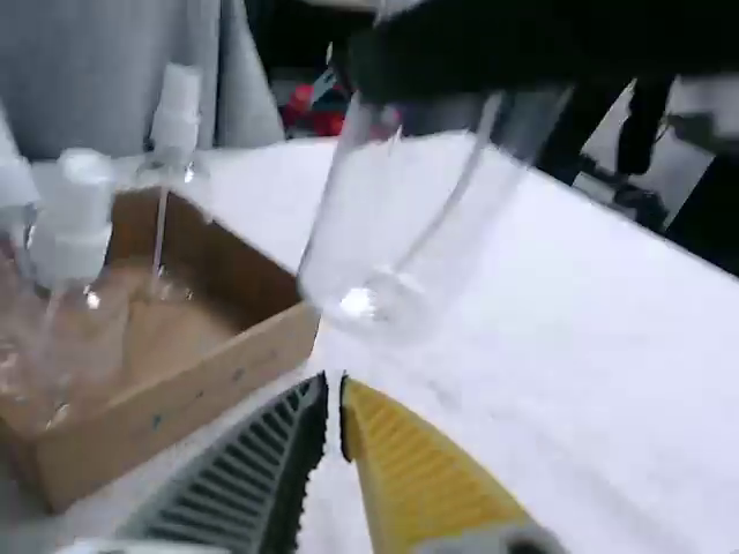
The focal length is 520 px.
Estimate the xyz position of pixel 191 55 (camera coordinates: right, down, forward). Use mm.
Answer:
(-156, -194, 454)

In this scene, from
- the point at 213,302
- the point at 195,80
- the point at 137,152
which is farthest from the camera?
the point at 137,152

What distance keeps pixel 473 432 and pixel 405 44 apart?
0.269 m

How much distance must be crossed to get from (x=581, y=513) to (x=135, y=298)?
0.289m

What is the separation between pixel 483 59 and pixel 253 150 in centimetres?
52.5

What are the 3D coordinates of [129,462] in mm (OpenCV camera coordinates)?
(-108, 82, 234)

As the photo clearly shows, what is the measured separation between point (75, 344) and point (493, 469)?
0.714 feet

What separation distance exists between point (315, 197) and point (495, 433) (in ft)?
0.950

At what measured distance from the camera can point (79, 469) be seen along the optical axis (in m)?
0.209

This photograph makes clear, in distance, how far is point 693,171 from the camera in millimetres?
1781

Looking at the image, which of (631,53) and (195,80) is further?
(195,80)

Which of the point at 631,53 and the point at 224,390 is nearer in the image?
the point at 631,53

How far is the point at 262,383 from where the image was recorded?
0.963 feet

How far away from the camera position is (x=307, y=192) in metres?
0.515

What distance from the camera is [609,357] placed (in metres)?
0.396

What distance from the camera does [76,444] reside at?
201mm

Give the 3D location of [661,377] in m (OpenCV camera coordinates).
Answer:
(0.215, 0.074, 0.389)

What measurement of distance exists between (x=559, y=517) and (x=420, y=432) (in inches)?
8.43

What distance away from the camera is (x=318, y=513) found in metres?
0.248

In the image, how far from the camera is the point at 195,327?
32.6 cm

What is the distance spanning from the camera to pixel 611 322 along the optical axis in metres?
0.434

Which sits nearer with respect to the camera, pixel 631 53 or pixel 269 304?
pixel 631 53

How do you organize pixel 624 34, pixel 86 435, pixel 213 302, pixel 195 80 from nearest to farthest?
pixel 624 34, pixel 86 435, pixel 195 80, pixel 213 302
